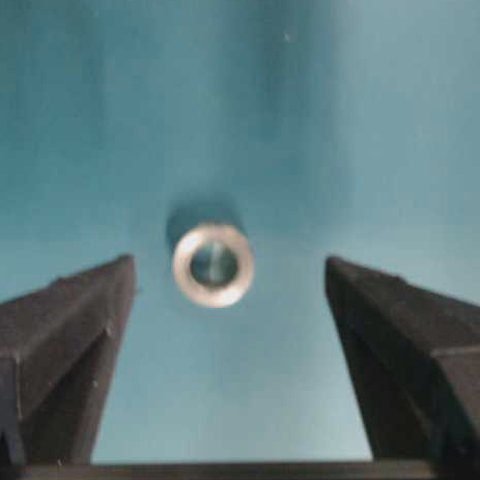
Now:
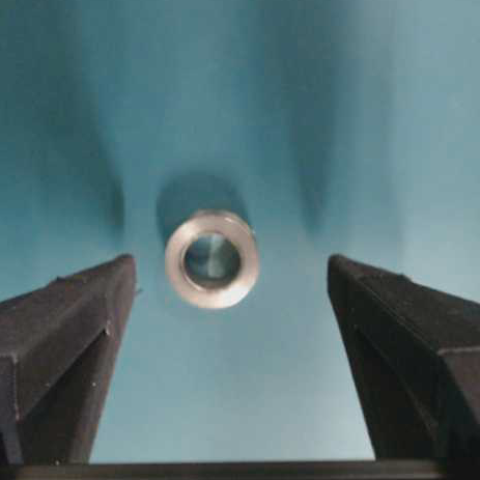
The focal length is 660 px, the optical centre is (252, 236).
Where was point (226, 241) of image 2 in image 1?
[226, 249]
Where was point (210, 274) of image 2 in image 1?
[212, 276]
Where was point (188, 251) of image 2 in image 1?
[193, 258]
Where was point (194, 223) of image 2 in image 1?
[197, 234]
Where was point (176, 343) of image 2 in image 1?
[181, 341]
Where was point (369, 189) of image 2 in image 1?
[353, 199]
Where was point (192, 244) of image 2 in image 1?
[196, 252]
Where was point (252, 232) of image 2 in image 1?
[249, 239]
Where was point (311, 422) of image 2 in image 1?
[305, 414]
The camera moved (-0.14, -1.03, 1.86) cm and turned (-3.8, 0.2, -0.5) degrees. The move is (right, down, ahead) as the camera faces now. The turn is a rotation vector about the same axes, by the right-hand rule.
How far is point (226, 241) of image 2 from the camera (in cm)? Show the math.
Same point in image 1: (226, 249)
Lens distortion: small
With the camera's turn undone = (226, 249) rotated by (3.8, -0.2, 0.5) degrees = (224, 205)
Parallax in y = 205 - 241 = -36 px
Pixels from centre = 205 - 236 = -31 px
Depth = (focal length * move down - pixels from centre * move ahead) / parallax = (660 * (-1.03) - (-31) * 1.86) / (-36) = (-679.8 - (-57.66)) / (-36) = -622.14 / (-36) = 17.3 cm
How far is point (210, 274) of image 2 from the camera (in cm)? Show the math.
Same point in image 1: (212, 276)
Lens distortion: small
With the camera's turn undone = (212, 276) rotated by (3.8, -0.2, 0.5) degrees = (210, 232)
Parallax in y = 232 - 274 = -42 px
Pixels from centre = 232 - 236 = -4 px
Depth = (focal length * move down - pixels from centre * move ahead) / parallax = (660 * (-1.03) - (-4) * 1.86) / (-42) = (-679.8 - (-7.44)) / (-42) = -672.36 / (-42) = 16.0 cm
